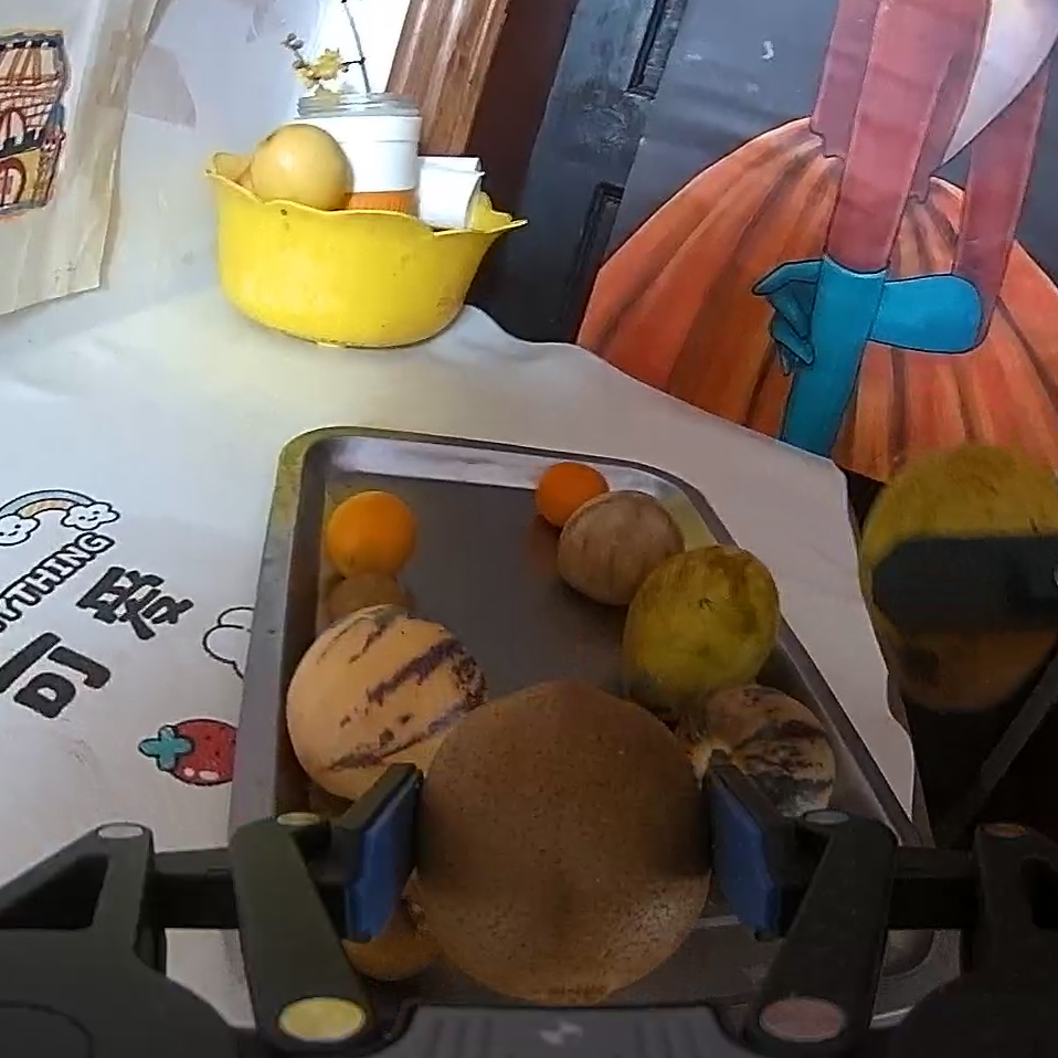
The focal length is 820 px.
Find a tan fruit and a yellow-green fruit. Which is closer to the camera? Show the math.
Tan fruit: pixel (612, 542), depth ~ 31.9 cm
Yellow-green fruit: pixel (705, 617), depth ~ 26.4 cm
Compare the depths: 26.4 < 31.9
Closer to the camera: yellow-green fruit
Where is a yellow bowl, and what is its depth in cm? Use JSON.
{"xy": [342, 278], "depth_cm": 44.7}
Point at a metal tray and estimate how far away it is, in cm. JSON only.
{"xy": [527, 627], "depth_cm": 30.7}
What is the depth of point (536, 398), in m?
0.52
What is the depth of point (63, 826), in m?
0.17
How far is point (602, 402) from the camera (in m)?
0.55
